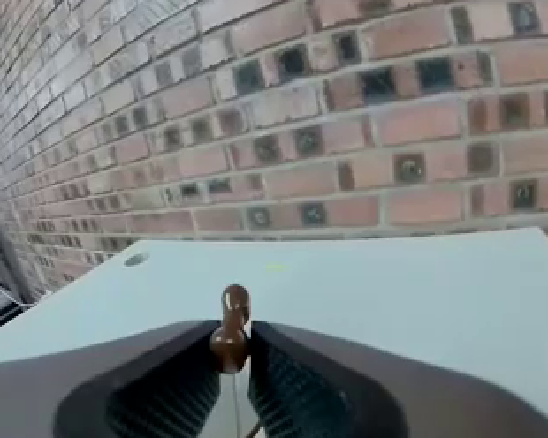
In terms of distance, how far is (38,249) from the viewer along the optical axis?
100.4 cm

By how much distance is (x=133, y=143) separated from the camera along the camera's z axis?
524 mm

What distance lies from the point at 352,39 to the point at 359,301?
339 millimetres

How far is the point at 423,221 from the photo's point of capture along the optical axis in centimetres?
38.7

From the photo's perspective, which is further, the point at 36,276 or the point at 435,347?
the point at 36,276

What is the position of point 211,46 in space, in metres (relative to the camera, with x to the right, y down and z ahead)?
(-0.099, -0.287, 0.383)

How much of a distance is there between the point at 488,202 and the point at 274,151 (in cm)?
33.4

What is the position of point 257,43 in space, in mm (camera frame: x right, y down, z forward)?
(-20, -269, 359)

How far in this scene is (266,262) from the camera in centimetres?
43.6

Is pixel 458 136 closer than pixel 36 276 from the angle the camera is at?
Yes

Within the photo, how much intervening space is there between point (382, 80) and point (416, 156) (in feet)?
0.38

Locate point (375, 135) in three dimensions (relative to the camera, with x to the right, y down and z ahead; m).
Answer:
(0.147, -0.117, 0.362)

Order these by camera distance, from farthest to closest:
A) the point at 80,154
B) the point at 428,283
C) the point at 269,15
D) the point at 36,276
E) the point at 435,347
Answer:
1. the point at 36,276
2. the point at 80,154
3. the point at 269,15
4. the point at 428,283
5. the point at 435,347

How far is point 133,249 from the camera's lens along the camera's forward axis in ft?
1.91

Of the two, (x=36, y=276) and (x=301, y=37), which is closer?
(x=301, y=37)

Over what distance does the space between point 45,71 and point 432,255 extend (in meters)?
1.02

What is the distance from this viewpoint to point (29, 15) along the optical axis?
48.4 centimetres

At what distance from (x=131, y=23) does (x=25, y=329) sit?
612 mm

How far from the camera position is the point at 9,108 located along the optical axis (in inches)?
27.15

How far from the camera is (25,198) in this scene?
0.87m

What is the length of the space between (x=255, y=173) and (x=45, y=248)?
113.3cm

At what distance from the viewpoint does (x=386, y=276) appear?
1.110 ft

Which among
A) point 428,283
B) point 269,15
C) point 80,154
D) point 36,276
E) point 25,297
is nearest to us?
point 428,283
